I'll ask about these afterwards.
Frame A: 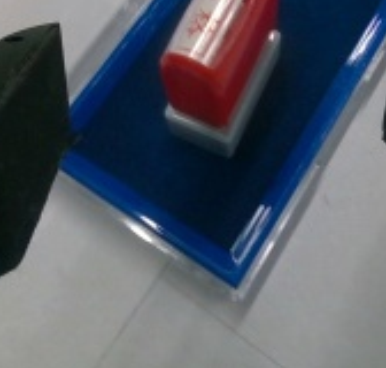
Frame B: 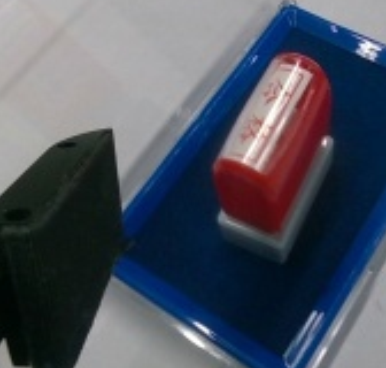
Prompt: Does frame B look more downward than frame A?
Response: no

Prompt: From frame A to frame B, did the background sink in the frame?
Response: yes

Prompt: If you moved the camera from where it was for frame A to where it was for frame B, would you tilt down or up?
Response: up

